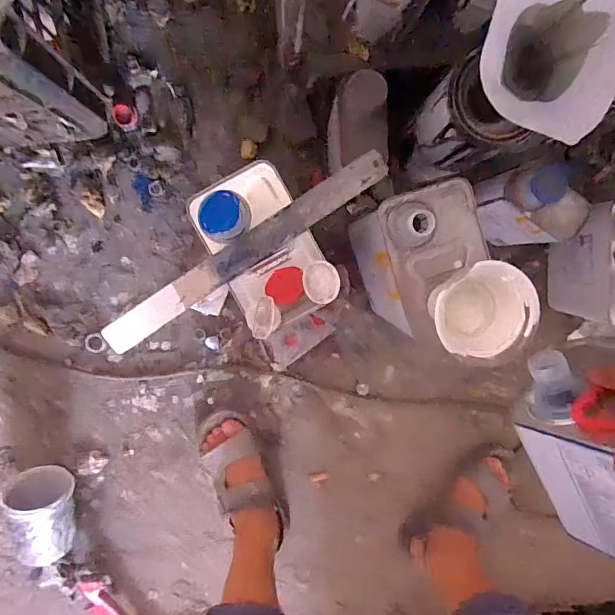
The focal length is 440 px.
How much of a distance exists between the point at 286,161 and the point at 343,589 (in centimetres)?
80.4

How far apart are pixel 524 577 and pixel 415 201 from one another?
667 mm

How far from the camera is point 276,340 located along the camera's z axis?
2.433 ft

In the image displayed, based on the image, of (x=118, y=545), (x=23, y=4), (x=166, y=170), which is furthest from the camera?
(x=118, y=545)

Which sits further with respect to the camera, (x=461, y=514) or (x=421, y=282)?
(x=461, y=514)

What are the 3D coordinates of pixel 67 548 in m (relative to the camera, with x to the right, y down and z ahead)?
(-0.381, 0.383, 0.700)

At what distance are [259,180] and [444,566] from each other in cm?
68.8

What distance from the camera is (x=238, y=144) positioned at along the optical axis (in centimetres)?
70.5

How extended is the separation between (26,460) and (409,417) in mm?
675

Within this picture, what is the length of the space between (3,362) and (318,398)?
528mm

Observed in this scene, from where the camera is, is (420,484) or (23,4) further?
(420,484)

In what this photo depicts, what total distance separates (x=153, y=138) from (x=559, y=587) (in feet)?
3.150

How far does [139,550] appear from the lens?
2.583 feet

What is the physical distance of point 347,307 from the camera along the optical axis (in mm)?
754

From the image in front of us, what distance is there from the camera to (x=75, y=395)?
0.755 m

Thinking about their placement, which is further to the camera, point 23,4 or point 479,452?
point 479,452

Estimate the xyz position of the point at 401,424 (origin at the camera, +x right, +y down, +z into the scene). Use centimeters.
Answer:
(17.0, 21.1, 79.4)

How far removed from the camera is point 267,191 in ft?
1.522

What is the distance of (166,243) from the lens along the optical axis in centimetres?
72.7

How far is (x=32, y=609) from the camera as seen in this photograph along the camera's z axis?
2.550 feet

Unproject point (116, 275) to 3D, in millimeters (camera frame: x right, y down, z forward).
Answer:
(-315, -53, 728)

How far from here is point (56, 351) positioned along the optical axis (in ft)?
2.387

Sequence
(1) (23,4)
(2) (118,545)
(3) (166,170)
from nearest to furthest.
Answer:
1. (1) (23,4)
2. (3) (166,170)
3. (2) (118,545)
